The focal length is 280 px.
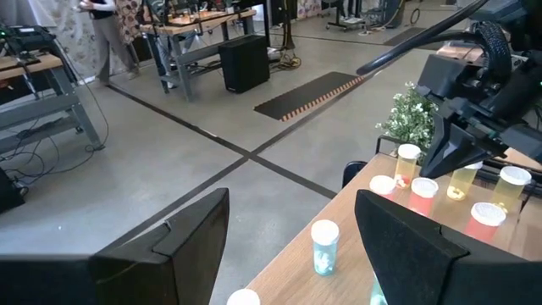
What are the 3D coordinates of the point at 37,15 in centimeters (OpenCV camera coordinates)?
(-299.4, -177.3, 346.3)

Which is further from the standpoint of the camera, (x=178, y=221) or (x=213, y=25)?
(x=213, y=25)

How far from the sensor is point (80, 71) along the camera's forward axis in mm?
3951

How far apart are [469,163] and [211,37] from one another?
406.3 centimetres

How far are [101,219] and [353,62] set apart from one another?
11.751 feet

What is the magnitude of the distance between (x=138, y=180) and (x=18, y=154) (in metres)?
1.454

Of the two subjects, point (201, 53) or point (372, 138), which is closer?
point (372, 138)

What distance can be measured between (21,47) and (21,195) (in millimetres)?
1173

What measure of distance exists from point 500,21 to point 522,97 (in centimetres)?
7.4

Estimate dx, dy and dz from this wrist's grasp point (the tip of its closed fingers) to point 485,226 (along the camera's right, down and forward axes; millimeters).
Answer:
(200, 52, 157)

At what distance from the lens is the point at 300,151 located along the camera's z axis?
222.8 centimetres

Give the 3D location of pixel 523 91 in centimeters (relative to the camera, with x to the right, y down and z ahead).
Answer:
(23.7, -5.9, 25.6)

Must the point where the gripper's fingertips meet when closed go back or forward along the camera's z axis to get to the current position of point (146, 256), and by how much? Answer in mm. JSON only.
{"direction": "back", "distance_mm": 52}

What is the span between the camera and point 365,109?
2.712 m

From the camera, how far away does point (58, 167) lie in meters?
2.334

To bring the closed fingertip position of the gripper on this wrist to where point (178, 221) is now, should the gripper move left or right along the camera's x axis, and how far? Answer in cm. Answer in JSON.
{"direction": "left", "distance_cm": 3.6}

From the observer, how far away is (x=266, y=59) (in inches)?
136.08

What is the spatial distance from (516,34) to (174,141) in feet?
8.406

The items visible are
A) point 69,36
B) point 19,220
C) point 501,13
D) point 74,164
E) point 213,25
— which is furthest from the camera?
point 69,36

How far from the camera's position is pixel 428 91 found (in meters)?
0.313

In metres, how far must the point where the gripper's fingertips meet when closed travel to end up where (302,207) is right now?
1.642

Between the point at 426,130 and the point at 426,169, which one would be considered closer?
the point at 426,169

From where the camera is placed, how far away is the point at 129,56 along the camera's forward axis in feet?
13.437

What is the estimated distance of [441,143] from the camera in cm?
30.8

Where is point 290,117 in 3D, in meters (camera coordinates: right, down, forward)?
(0.180, -0.371, 2.719)

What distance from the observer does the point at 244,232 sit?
5.234 feet

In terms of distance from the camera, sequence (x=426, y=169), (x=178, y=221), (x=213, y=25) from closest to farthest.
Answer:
(x=178, y=221) < (x=426, y=169) < (x=213, y=25)
